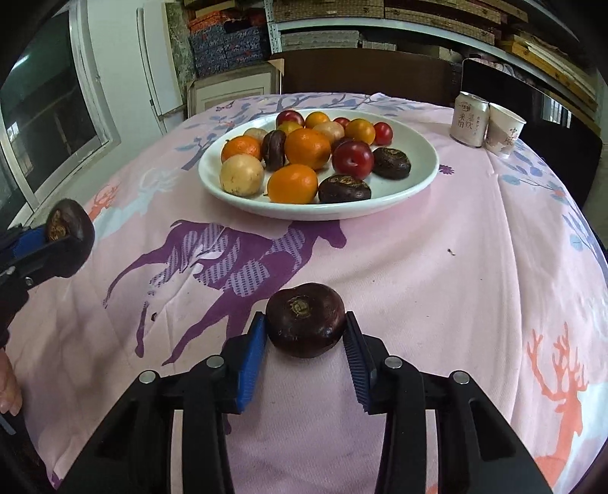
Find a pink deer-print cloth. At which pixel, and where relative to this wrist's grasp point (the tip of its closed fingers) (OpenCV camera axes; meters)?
(455,265), offset (0.113, -0.031, 0.023)

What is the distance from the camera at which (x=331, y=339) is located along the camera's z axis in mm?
112

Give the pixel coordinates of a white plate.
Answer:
(421, 179)

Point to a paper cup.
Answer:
(505, 130)

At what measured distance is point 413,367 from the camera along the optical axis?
2.90 inches

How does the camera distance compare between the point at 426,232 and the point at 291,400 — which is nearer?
the point at 291,400

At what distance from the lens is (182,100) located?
3.633ft

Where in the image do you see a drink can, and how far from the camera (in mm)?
[467, 119], 262 mm

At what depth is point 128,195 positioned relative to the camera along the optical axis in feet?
0.874

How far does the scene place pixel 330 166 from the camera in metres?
0.233

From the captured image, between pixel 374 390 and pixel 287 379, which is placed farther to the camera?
pixel 287 379

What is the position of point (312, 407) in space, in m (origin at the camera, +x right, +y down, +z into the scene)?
(0.004, 0.079, 0.106)

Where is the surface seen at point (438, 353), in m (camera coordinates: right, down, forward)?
(0.080, 0.057, 0.116)

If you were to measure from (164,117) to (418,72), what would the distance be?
1429mm

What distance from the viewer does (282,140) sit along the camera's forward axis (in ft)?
0.705

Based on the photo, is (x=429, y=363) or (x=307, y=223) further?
(x=307, y=223)

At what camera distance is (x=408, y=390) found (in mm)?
62

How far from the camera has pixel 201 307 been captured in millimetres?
151

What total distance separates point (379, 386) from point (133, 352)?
166mm

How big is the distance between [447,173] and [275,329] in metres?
0.264

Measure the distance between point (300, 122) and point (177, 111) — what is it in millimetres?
1411
